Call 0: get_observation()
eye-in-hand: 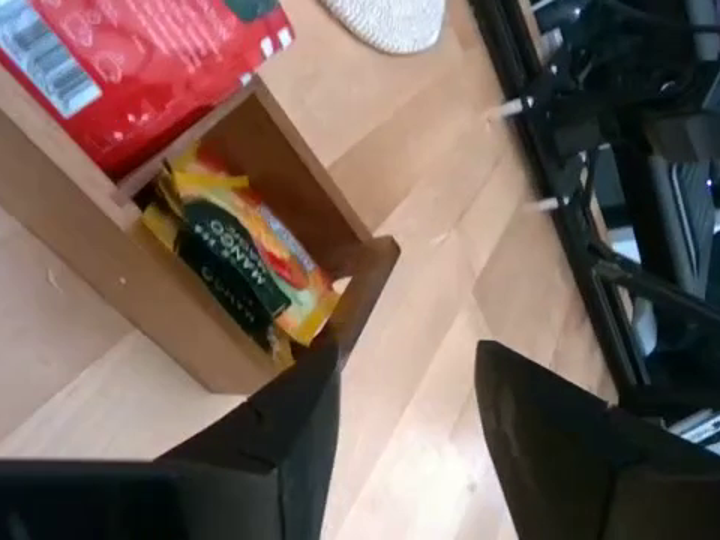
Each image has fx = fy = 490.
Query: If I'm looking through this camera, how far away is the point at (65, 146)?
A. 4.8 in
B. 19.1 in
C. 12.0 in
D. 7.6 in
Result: A
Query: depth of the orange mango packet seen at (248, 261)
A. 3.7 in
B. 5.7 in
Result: B
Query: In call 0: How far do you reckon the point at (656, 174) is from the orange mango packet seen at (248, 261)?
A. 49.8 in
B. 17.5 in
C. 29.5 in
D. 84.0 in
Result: C
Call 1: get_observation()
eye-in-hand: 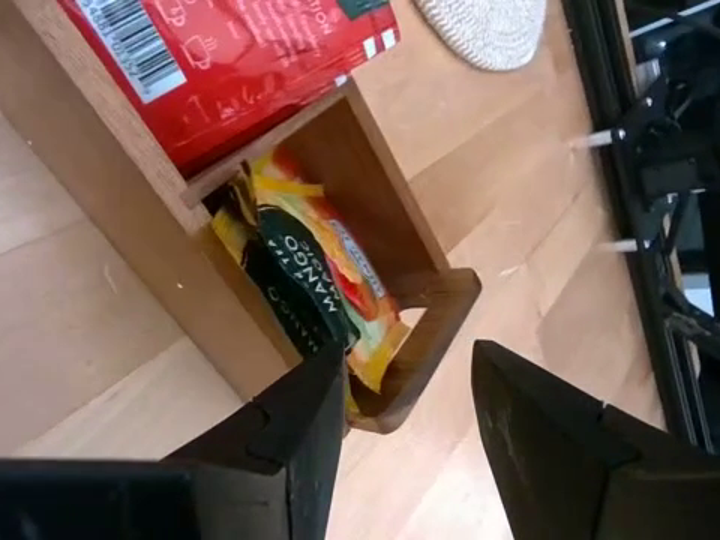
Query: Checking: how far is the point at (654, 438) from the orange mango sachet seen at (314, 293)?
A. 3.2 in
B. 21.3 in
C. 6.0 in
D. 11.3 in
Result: A
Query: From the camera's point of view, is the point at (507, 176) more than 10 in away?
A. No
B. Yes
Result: B
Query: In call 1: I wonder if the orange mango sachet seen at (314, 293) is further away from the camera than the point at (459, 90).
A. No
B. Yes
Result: A
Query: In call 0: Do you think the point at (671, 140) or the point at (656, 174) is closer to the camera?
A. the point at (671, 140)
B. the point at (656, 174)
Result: A
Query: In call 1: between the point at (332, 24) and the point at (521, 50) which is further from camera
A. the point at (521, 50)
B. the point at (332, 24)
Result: A
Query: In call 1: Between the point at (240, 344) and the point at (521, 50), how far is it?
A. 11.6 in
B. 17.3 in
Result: A
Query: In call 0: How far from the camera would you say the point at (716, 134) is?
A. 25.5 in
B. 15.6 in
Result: B
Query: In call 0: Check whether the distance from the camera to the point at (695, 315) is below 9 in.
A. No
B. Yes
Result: A
